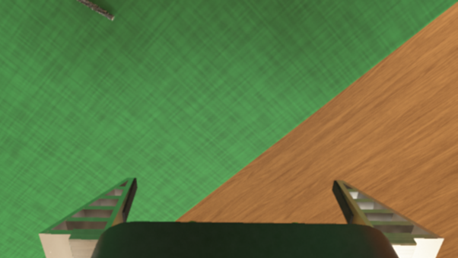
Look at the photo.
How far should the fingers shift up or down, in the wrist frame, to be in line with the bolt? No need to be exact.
up by 73 mm
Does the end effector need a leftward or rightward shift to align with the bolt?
left
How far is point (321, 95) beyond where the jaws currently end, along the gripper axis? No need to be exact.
42 mm
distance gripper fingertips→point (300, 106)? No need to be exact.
60 mm
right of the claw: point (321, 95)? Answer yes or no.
yes
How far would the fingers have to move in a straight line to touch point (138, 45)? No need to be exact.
86 mm
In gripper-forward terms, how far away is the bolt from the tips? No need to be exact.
39 mm
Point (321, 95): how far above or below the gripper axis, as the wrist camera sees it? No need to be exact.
up by 29 mm
